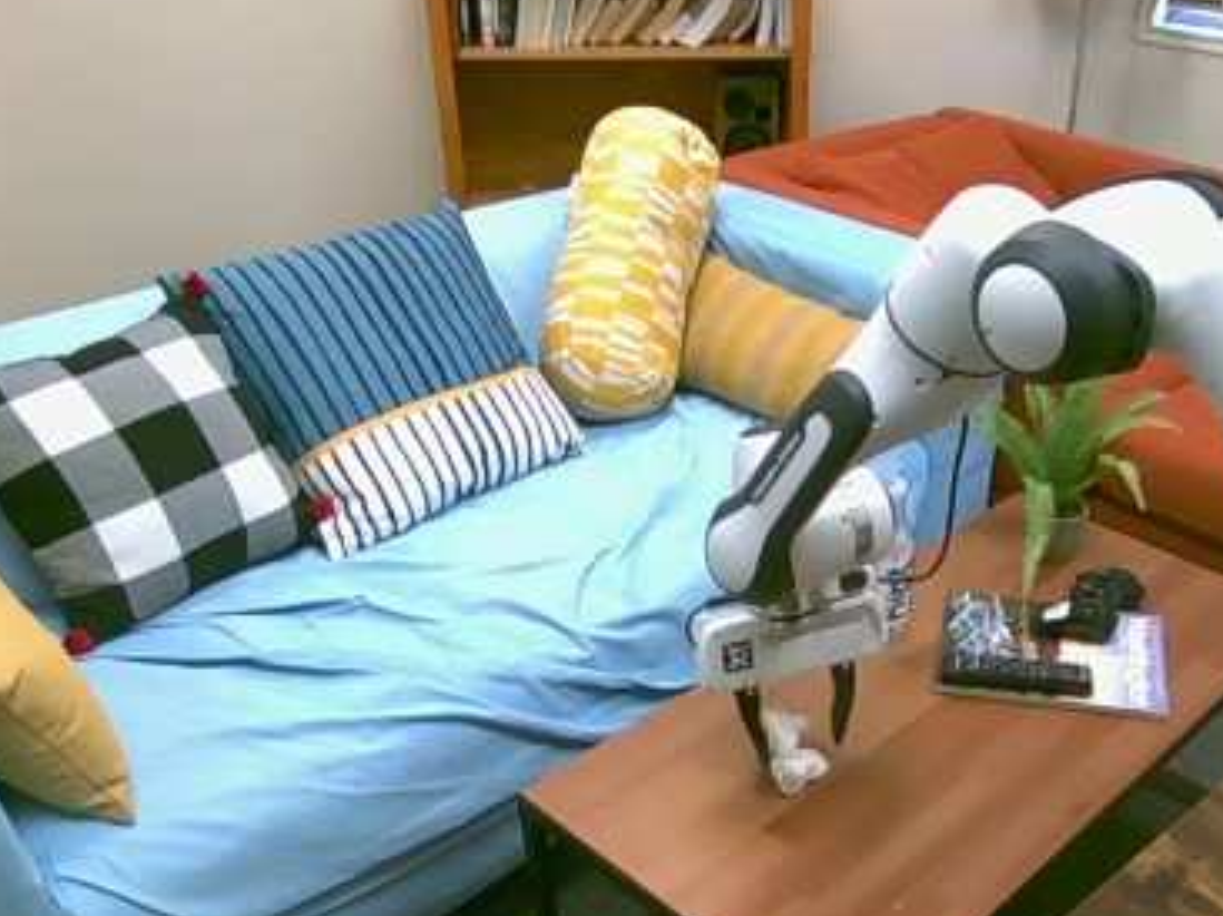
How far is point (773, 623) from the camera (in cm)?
129.9
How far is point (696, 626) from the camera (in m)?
1.292
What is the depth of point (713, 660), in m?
1.294
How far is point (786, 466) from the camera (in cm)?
107.0
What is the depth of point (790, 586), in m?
1.139
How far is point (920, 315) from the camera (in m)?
0.972
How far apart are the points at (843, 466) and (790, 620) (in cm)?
28.2
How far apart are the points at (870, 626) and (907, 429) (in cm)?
35.2
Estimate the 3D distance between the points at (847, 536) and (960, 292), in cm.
27.9
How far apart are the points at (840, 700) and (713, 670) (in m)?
0.150
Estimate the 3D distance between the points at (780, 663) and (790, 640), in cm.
2.6
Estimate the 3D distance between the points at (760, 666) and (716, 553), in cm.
19.9
